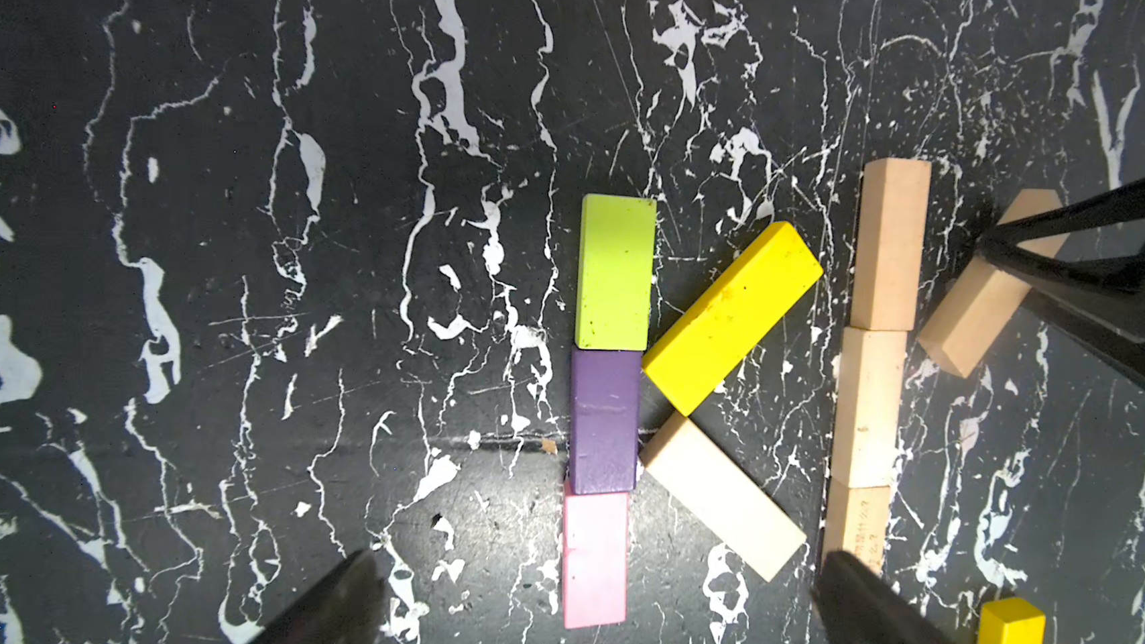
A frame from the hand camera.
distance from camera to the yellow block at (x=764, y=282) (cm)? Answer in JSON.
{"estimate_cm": 20.2}
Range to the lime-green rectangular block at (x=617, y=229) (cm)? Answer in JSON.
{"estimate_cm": 18.7}
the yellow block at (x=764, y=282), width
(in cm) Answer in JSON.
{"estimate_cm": 3.2}
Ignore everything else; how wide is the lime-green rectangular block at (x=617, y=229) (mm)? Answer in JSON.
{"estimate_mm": 31}
